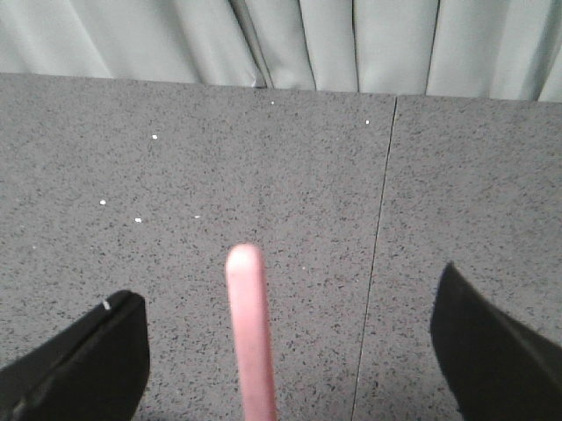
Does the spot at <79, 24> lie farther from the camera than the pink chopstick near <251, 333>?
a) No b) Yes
b
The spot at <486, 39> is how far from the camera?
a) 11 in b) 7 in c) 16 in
c
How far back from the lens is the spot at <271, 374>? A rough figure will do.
4 in
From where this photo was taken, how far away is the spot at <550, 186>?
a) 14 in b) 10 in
a
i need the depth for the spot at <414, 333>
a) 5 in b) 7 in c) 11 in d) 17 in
c
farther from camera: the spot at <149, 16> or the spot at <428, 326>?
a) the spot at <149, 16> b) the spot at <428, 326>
a
